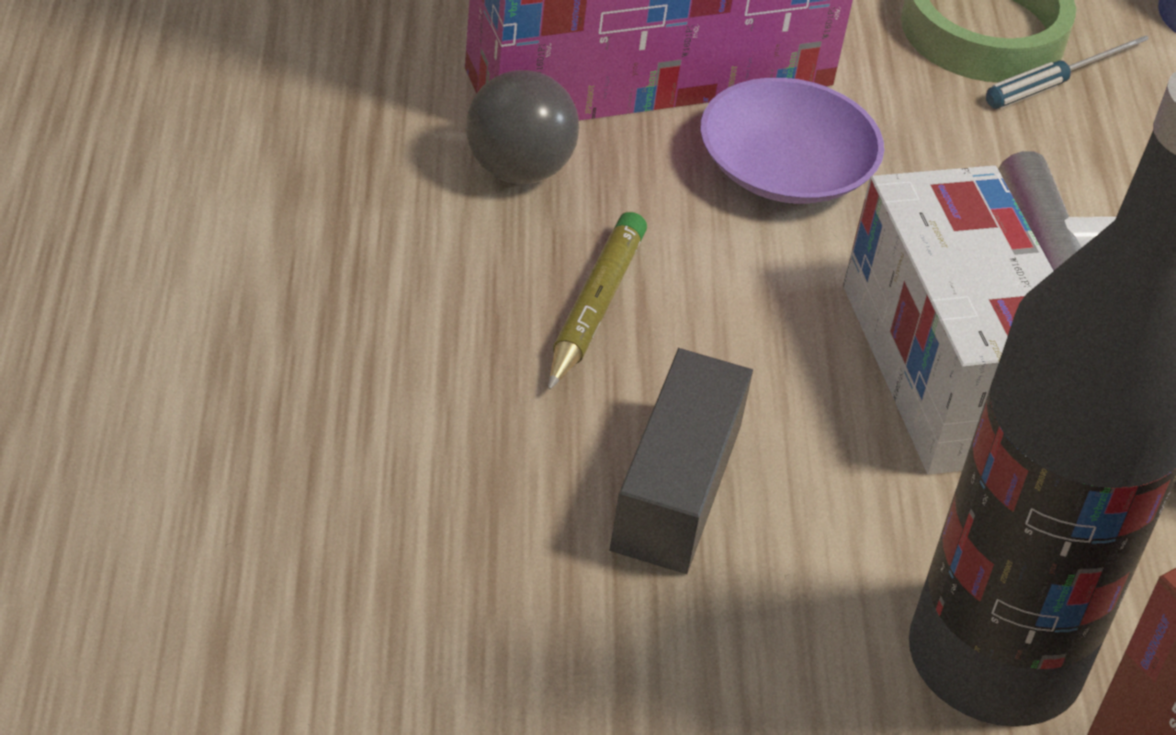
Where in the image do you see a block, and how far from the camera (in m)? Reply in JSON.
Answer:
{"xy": [681, 460], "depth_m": 0.920}

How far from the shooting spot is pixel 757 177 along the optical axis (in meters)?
1.110

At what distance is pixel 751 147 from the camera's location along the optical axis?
1.127 metres

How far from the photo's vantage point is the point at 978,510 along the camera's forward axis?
826 millimetres

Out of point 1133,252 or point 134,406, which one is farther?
point 134,406

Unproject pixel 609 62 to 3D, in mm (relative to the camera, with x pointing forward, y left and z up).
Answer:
(1111, -11, 157)

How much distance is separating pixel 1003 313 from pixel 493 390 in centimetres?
23.3

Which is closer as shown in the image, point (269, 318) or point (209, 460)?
point (209, 460)

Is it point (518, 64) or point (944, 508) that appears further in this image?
point (518, 64)

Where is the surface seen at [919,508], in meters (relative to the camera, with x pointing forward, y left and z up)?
(0.968, -0.148, -0.063)

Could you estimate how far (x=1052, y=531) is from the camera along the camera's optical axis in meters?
0.803

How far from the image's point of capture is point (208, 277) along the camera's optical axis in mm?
1026

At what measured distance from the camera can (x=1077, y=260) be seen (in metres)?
0.761

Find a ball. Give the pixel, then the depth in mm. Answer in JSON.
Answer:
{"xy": [522, 127], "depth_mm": 1053}

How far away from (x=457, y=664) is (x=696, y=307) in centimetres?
24.5

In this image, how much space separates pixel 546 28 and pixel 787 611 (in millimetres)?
335

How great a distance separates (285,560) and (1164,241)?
391 millimetres

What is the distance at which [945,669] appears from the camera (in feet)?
2.898

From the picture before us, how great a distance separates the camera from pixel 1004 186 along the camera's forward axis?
1.017 m
